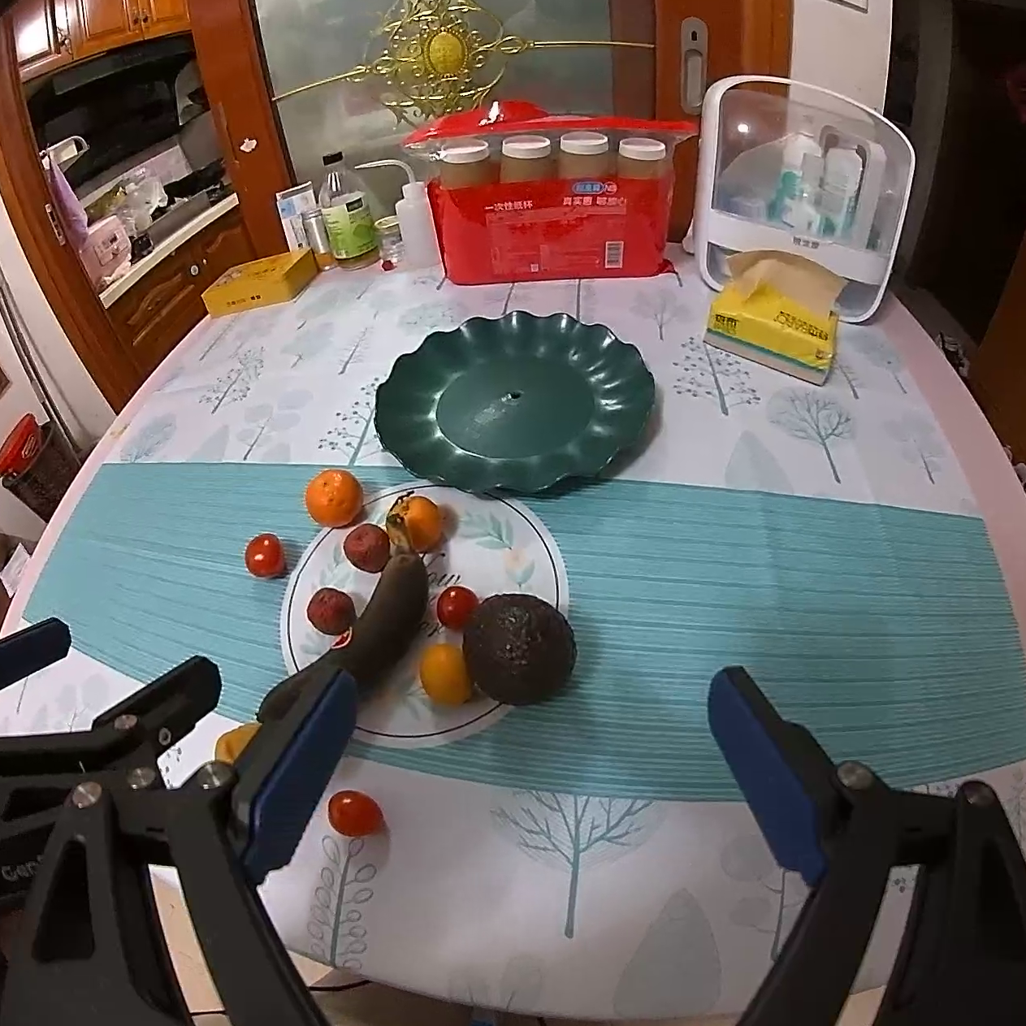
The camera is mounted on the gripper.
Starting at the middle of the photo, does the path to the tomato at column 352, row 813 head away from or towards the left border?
towards
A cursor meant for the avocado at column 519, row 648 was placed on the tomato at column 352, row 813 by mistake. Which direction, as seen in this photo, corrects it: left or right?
right
